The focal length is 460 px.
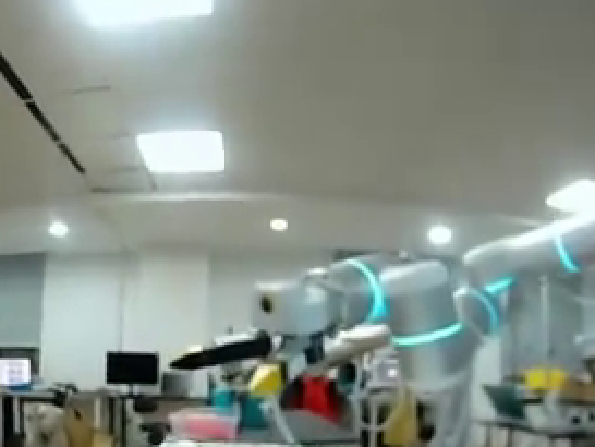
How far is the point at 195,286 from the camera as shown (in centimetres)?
516.6

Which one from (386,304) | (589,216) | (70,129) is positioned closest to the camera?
(386,304)

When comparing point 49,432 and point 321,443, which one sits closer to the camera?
point 321,443

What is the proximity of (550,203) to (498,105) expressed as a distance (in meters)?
1.995

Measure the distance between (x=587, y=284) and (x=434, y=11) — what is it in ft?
14.563

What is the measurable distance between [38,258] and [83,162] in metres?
2.182

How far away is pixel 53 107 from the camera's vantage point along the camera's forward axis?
2.615 m

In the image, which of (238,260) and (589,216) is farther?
(238,260)

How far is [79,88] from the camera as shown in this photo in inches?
97.65

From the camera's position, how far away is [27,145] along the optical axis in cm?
295.1

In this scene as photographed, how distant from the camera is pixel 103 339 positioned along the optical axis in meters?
4.761

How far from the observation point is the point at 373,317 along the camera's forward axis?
64.9 centimetres

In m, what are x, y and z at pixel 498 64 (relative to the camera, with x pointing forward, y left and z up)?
(2.399, -1.149, 0.985)

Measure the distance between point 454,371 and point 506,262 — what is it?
0.344 meters

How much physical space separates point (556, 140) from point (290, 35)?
6.940 ft

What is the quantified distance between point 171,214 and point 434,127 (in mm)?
2555

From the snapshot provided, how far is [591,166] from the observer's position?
3.391 m

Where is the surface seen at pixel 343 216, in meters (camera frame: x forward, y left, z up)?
(4.681, -0.460, 0.075)

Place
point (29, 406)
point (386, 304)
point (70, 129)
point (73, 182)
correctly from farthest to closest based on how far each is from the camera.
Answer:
point (29, 406)
point (73, 182)
point (70, 129)
point (386, 304)

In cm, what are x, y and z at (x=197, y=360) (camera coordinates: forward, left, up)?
(56.5, 12.9, -17.5)

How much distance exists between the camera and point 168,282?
5111 millimetres

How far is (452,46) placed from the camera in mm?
2317

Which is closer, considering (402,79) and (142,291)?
(402,79)
